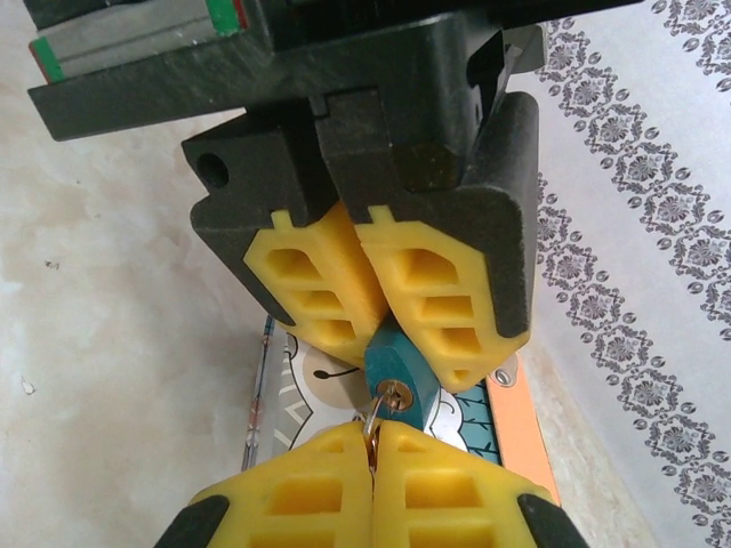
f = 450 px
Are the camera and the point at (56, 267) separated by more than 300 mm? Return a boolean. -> False
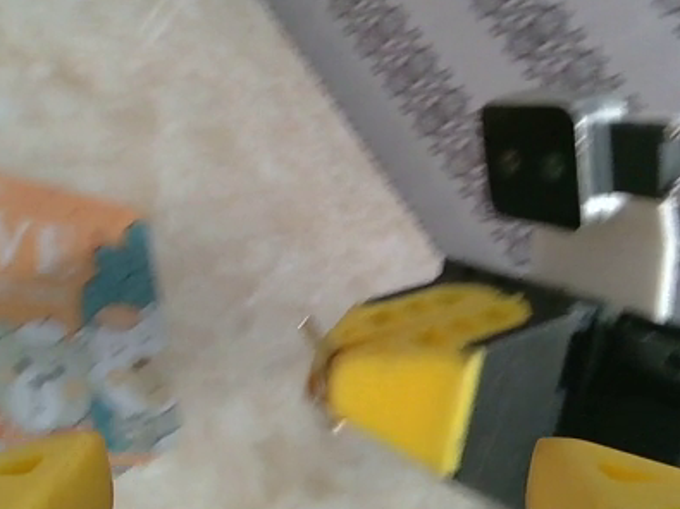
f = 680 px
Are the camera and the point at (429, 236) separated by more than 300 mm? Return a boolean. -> True
